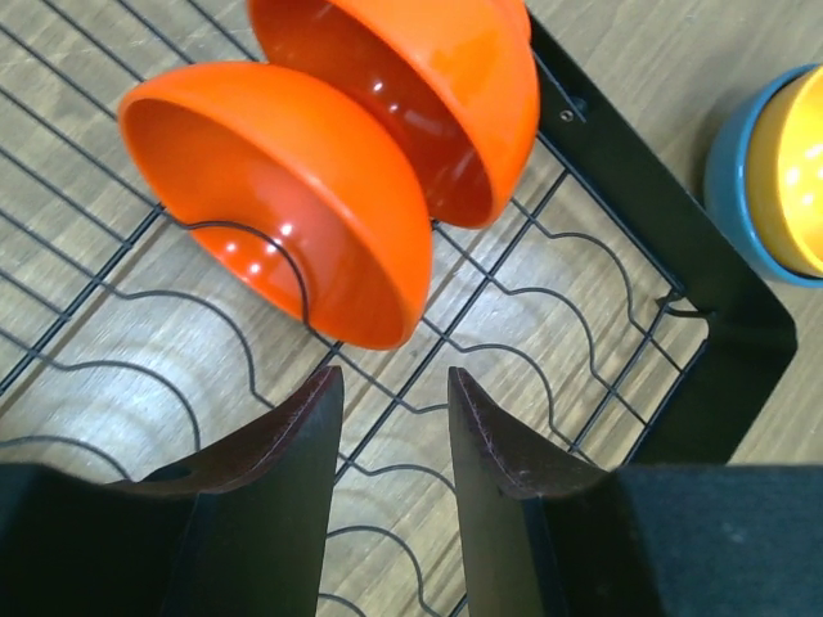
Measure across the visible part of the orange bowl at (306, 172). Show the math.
Physical size ≈ 9.6 cm
Edge pixels: (175, 70), (421, 315)
Size in the image = √((421 - 175)² + (315 - 70)²) = 347 px
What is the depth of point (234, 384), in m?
0.231
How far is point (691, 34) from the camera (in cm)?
28.8
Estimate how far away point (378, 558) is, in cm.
25.6
